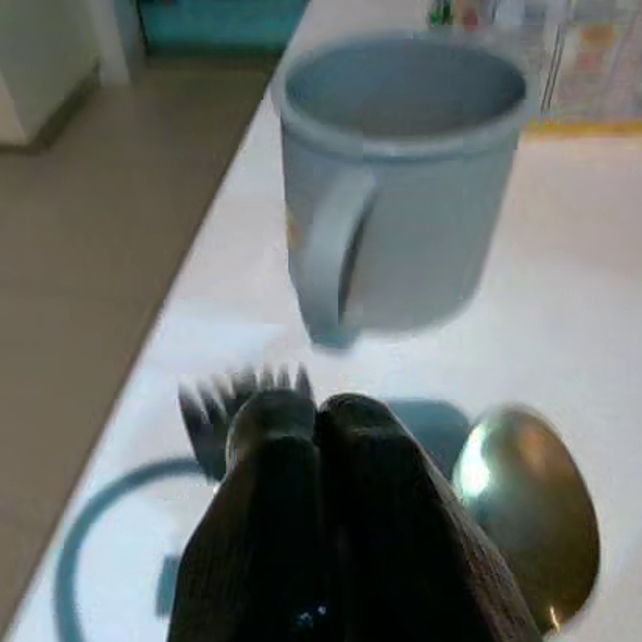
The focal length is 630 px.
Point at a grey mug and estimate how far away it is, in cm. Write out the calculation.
Position in the image: (398, 203)
Endpoints: (284, 189), (509, 168)
Apparent span = √((509 − 284)² + (189 − 168)²) = 226 px
Actual span ≈ 6.8 cm
Distance = focal length × actual span / apparent span = 630 × 6.8 / 226 = 19.0 cm
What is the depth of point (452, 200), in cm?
18.0
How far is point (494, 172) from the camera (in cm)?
18.4
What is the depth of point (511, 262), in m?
0.26
